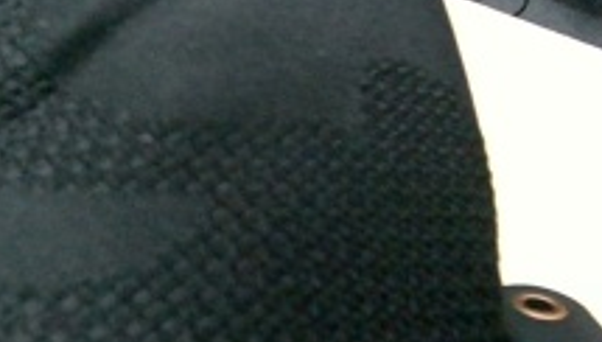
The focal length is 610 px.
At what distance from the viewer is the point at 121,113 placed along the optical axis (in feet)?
0.20

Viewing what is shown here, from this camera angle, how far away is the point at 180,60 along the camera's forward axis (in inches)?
2.80

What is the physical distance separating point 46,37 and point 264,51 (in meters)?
0.03

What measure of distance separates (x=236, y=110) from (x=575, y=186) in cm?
38.0

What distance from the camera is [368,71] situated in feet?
0.24

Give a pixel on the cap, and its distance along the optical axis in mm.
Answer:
[219,214], 60 mm

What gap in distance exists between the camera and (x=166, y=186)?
6.0 cm

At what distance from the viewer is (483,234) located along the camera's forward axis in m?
0.07

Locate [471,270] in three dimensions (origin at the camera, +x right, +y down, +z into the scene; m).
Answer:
(0.019, 0.011, 0.071)

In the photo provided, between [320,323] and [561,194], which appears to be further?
[561,194]

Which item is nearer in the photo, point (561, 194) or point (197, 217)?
point (197, 217)

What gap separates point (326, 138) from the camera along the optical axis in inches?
2.64

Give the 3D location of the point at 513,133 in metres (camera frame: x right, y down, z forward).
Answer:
(0.146, -0.026, 0.436)

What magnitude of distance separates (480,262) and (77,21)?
55 mm

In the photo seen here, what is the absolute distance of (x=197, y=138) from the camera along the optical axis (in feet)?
0.20

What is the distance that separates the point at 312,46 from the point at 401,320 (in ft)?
0.11

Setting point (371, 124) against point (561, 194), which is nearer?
point (371, 124)

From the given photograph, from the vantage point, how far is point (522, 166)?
0.41 m
